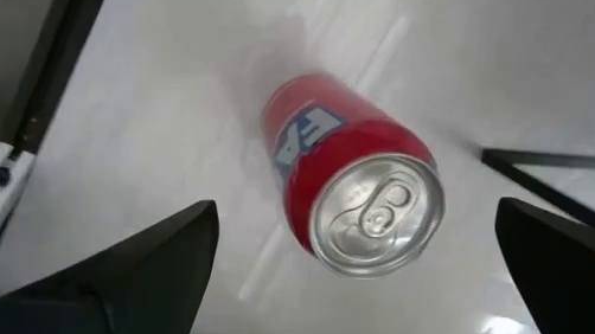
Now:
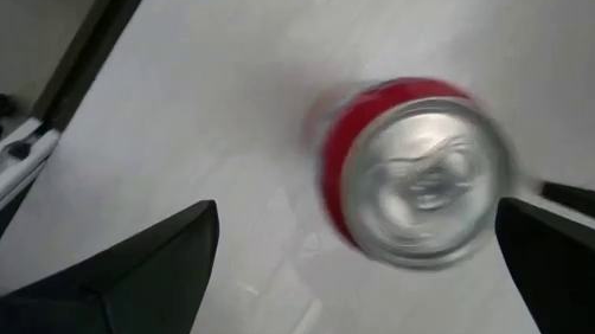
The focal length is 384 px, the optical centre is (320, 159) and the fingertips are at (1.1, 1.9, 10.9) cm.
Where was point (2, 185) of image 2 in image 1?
out of view
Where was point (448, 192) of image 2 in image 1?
[392, 219]
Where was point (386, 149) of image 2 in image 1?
[336, 205]
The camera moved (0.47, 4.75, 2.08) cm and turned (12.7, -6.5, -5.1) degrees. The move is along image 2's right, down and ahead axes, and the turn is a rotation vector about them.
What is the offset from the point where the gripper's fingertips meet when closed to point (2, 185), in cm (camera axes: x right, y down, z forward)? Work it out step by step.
Match in image 1: out of view, so can't triangulate
Depth ≈ 19.3 cm
Right of the camera ≈ -16.2 cm
Down from the camera ≈ 1.3 cm
Offset = (right, down, depth) − fingertips = (-16.2, 1.3, 19.3) − (1.1, 1.9, 10.9) = (-17.3, -0.6, 8.4) cm
Would closing now pinch that exact spot? no
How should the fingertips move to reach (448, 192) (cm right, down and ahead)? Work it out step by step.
Match in image 1: (392, 219)
Lens distortion: small
With the camera's turn undone = (392, 219) rotated by (-12.7, 6.5, 5.1) degrees = (434, 323)
Parallax in y = 323 − 192 = 131 px
Pixels from centre = 323 − 159 = 164 px
Depth = (focal length × move down − pixels from centre × move ahead) ÷ parallax = (384 × 4.75 − 164 × 2.08) ÷ 131 = (1824 − 341.12) ÷ 131 = 1482.88 ÷ 131 = 11.3 cm
Right of the camera = (x − centre x) × depth ÷ focal length = (448 − 320) × 11.3 ÷ 384 = 3.8 cm
Down from the camera = (y − centre y) × depth ÷ focal length = (192 − 159) × 11.3 ÷ 384 = 1.0 cm
Offset = (right, down, depth) − fingertips = (3.8, 1.0, 11.3) − (1.1, 1.9, 10.9) = (2.7, -0.9, 0.4) cm
Would closing now pinch that exact spot? maybe
